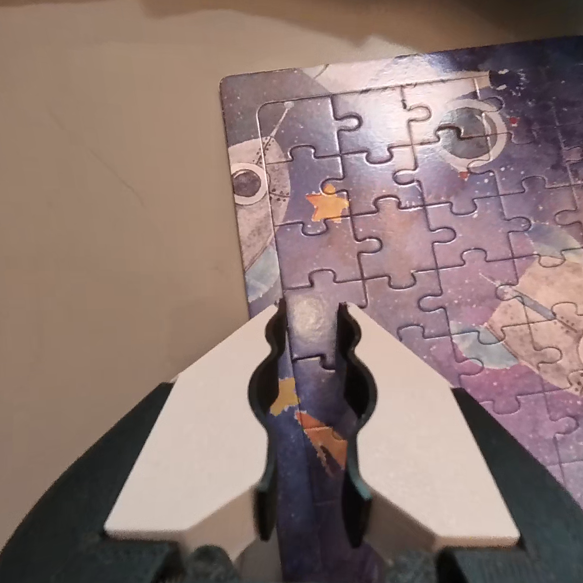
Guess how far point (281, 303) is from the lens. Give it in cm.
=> Around 14.0 cm.
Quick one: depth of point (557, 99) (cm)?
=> That's 17.9 cm.
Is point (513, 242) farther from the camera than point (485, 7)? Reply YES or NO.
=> NO
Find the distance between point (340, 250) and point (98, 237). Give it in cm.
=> Roughly 9.8 cm.
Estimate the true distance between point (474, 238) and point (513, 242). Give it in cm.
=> Looks like 1.6 cm.
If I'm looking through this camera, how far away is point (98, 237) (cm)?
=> 17.1 cm.
